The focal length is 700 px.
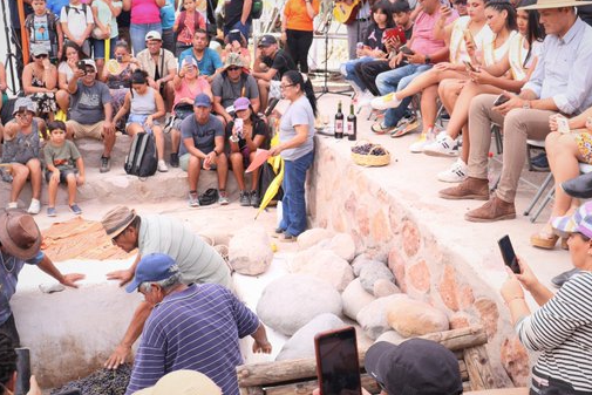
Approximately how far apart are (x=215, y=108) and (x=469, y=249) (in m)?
5.83

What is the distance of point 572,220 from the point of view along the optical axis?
2906mm

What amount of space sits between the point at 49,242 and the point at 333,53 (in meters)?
7.55

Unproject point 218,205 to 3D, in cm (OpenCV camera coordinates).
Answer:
(-106, 11, 961)

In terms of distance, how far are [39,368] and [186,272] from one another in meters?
1.56

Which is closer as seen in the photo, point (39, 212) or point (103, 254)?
point (103, 254)

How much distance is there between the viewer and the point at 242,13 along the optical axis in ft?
37.7

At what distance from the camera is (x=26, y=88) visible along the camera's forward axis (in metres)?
9.87

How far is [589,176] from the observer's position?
4.23m

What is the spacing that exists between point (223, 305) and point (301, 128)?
412 cm

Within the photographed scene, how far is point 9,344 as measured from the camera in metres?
2.82

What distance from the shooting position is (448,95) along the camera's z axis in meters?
6.73

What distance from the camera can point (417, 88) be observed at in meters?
7.40

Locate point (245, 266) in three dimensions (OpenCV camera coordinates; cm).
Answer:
(-46, 63, 635)

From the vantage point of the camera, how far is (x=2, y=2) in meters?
10.5

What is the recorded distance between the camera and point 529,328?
2.89 m

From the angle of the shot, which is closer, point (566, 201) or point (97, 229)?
point (566, 201)

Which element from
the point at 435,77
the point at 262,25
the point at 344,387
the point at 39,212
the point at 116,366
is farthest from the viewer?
the point at 262,25

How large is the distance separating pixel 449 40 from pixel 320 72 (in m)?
5.42

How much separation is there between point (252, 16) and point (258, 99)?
2.49 m

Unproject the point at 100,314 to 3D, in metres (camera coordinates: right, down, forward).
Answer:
(-1.58, 0.94, 5.65)

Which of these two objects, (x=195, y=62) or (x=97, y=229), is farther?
(x=195, y=62)

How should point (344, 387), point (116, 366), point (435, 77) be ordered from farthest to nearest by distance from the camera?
point (435, 77), point (116, 366), point (344, 387)
